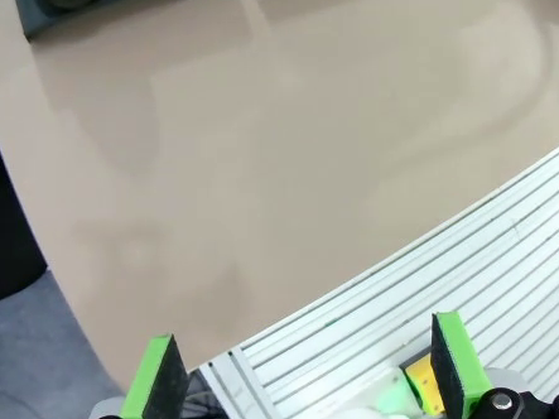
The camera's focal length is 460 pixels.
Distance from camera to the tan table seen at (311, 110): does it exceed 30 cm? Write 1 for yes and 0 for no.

1

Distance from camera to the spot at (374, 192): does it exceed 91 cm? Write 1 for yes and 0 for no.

0

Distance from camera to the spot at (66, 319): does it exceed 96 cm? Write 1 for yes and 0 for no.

1

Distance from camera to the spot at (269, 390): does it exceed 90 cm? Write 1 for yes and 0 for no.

0

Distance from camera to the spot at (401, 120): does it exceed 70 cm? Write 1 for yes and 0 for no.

0

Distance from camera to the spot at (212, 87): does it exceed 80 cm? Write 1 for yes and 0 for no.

0

